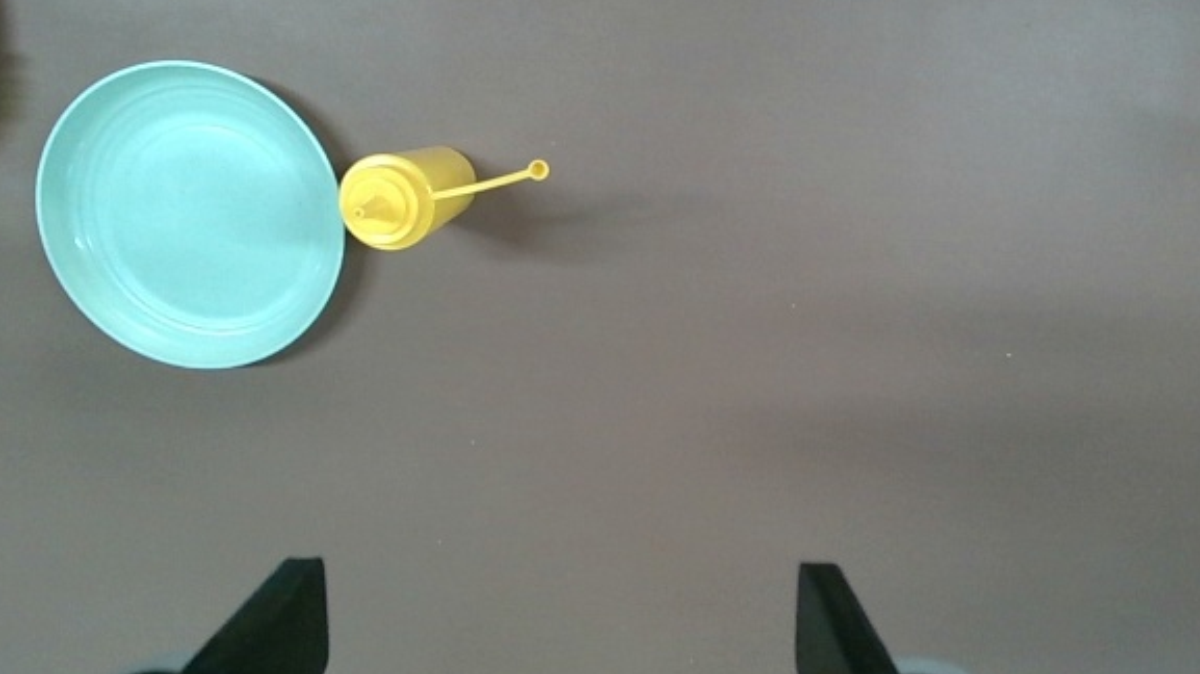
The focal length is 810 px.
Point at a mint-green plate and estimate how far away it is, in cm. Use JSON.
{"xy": [186, 192], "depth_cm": 53.2}
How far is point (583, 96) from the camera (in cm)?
52.0
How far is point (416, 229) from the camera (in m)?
0.39
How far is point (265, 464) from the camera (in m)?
0.58
